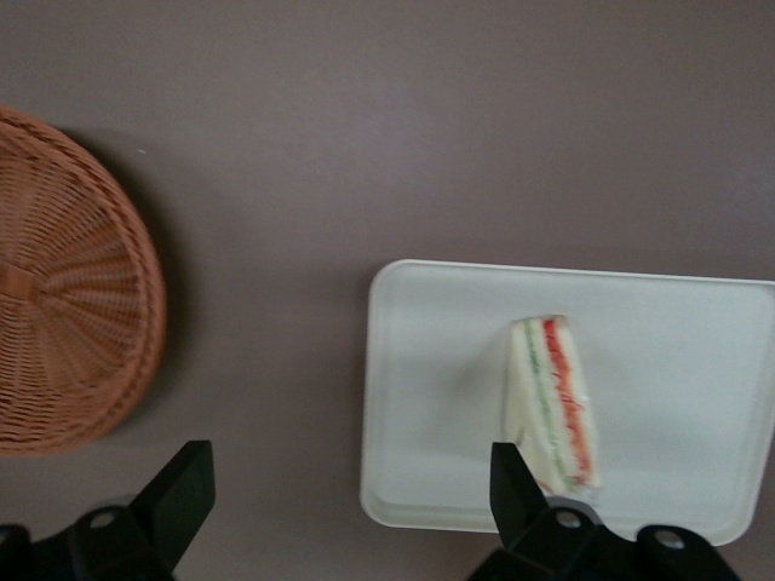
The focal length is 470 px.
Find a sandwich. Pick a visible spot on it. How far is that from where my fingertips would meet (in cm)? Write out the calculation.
Where the fingertips would meet: pixel (355, 447), depth ~ 16.3 cm
Sandwich: pixel (552, 406), depth ~ 37.2 cm
Ahead = object depth - fingertip depth = 37.2 - 16.3 = 20.9 cm
Right of the fingertips ~ 14.1 cm
Down from the fingertips ~ 3.4 cm
Distance = sqrt(ahead**2 + right**2 + down**2) = sqrt(20.9**2 + 14.1**2 + 3.4**2) = 25.4 cm
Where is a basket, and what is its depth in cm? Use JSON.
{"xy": [68, 285], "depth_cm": 41.3}
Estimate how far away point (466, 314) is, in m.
0.422
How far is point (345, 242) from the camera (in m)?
0.414
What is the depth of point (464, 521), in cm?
46.3
